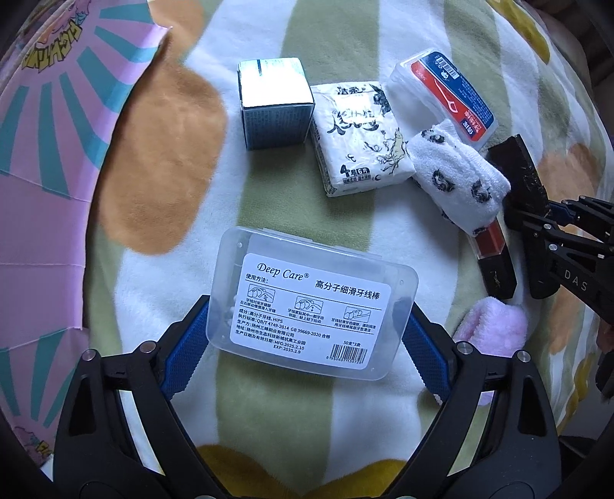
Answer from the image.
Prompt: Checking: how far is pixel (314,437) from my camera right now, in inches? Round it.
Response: 4in

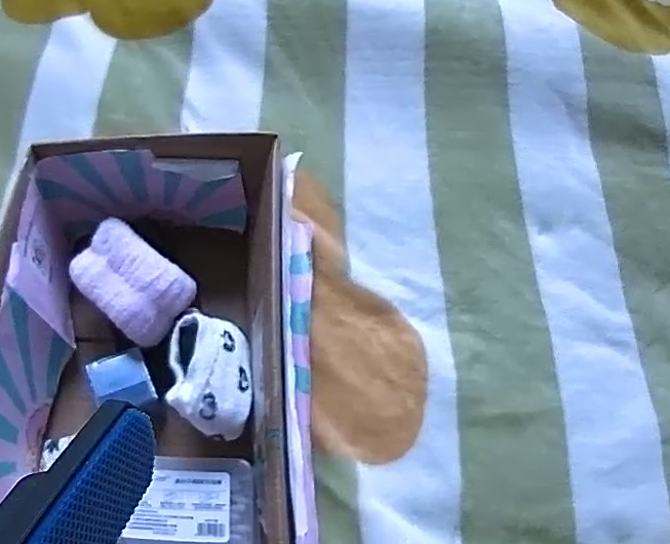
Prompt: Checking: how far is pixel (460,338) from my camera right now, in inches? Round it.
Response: 17in

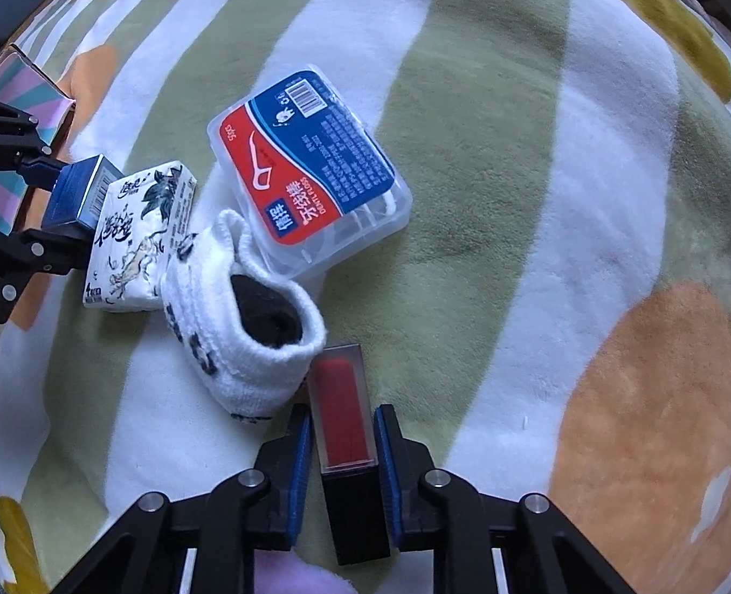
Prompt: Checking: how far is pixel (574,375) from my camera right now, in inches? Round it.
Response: 4in

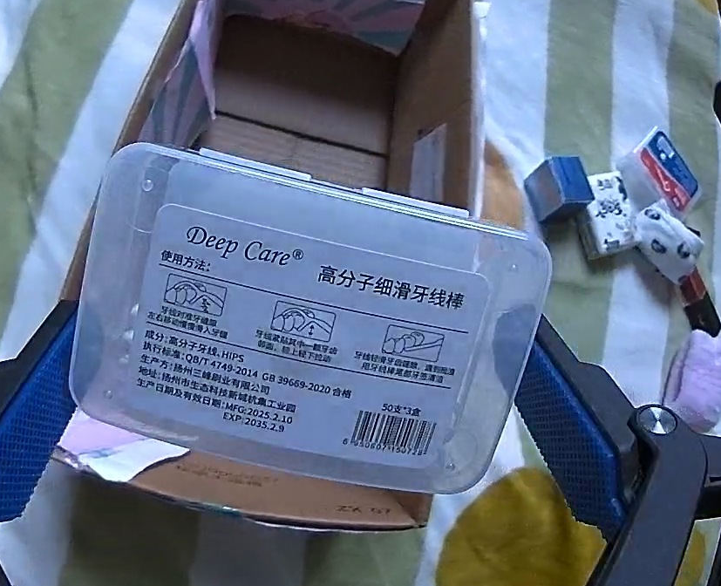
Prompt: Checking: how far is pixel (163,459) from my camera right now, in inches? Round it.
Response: 9in

